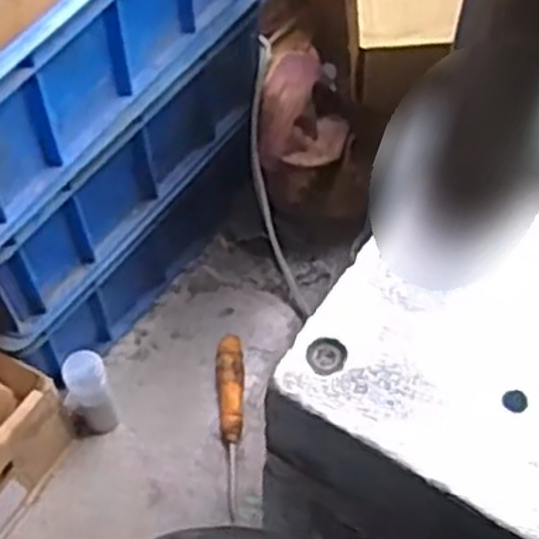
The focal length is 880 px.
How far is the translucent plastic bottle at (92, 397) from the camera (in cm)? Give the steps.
Edges: (76, 351), (98, 434)
Real span ≈ 8.5 cm
Apparent span = sqrt((98 - 76)^2 + (434 - 351)^2) = 86 px
Distance = focal length * real span / apparent span = 880 * 8.5 / 86 = 87.0 cm
